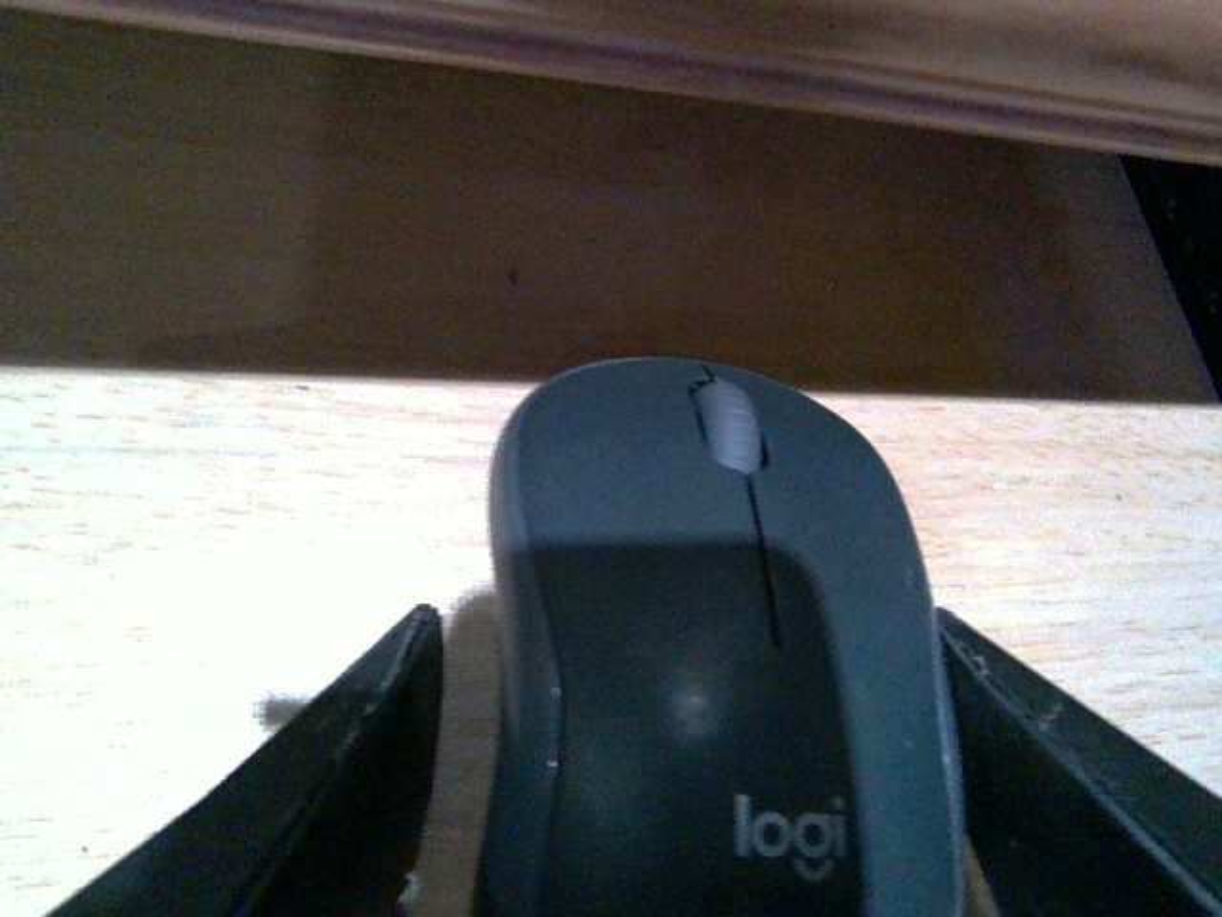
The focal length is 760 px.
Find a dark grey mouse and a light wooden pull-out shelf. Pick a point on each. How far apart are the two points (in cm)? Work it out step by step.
Dark grey mouse: pixel (716, 652), depth ≈ 8.1 cm
Light wooden pull-out shelf: pixel (193, 518), depth ≈ 10.7 cm
Difference across the image ≈ 7.2 cm
Depth difference = 10.7 - 8.1 = 2.6 cm
Distance = √(difference across the image² + depth difference²) = √(7.2² + 2.6²) = 7.7 cm
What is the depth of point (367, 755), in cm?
7.4
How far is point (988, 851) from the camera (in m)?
0.068
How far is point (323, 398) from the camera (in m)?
0.117
